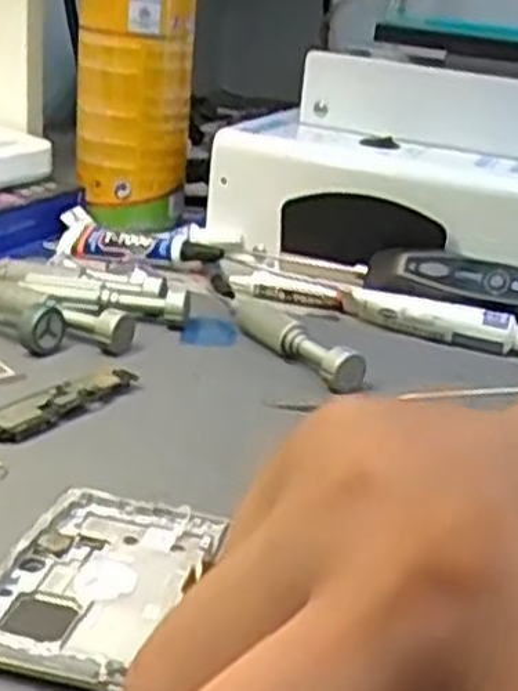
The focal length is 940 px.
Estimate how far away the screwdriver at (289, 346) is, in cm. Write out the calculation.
Opposite edges: (228, 305), (364, 380)
True size across the line of sight ≈ 6.6 cm
Size in the image = √((364 − 228)² + (380 − 305)²) = 155 px
Depth = focal length × true size ÷ size in the image = 940 × 6.6 ÷ 155 = 40.0 cm
